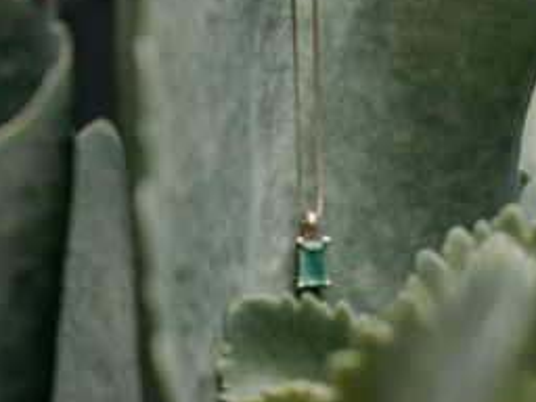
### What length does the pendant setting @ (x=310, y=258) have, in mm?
12

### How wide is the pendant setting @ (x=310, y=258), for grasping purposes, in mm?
5

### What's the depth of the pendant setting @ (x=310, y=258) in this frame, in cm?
45.0

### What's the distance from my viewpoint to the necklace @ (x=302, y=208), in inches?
18.0

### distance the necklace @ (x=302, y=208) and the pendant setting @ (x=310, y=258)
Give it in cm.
0.9

